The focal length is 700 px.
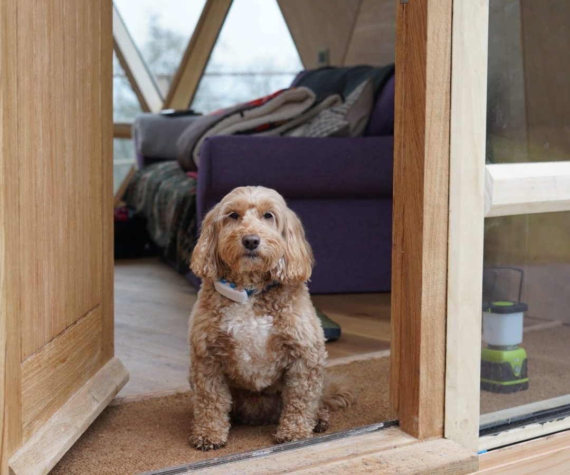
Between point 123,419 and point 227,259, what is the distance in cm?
55

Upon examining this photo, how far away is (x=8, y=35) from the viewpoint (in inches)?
45.0

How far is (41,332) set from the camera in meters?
1.37

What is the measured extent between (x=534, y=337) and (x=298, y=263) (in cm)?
61

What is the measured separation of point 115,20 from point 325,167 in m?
3.75

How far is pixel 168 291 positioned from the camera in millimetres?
3623

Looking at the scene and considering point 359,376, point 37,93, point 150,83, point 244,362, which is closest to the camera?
point 37,93

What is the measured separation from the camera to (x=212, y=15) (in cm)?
594

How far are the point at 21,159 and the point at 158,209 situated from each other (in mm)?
3039

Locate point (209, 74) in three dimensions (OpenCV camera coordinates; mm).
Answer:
(-684, -1485, 6395)

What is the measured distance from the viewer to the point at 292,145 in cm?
316

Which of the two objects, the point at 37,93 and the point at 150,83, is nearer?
the point at 37,93

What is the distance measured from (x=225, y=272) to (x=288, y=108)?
6.54ft

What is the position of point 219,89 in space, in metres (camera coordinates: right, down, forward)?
(-0.60, -1.35, 6.43)

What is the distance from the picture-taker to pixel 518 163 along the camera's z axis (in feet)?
5.08

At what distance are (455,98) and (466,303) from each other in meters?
0.43

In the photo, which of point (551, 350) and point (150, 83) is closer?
point (551, 350)

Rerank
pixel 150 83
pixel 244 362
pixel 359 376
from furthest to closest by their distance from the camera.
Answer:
pixel 150 83
pixel 359 376
pixel 244 362

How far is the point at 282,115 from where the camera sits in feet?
11.3

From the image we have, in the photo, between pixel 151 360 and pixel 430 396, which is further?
pixel 151 360

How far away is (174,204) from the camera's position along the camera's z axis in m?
3.79

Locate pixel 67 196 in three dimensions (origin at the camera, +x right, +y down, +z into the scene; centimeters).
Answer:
(-47, -9, 151)

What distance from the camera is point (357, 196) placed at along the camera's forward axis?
3.35 m
